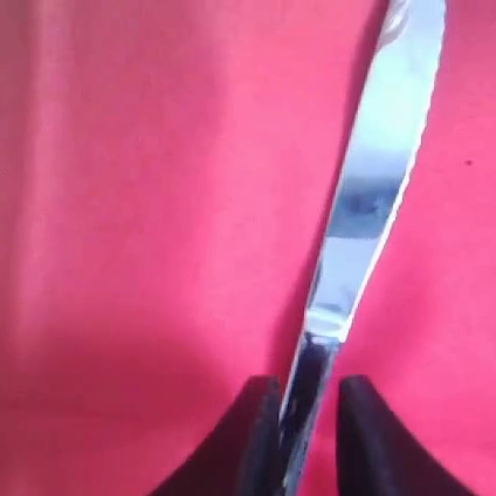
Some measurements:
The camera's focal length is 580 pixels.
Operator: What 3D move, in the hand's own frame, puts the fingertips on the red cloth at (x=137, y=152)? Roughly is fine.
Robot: You'd move 4 centimeters left, 5 centimeters up and 4 centimeters forward.
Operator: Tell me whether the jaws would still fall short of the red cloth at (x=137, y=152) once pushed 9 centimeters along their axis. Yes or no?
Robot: no
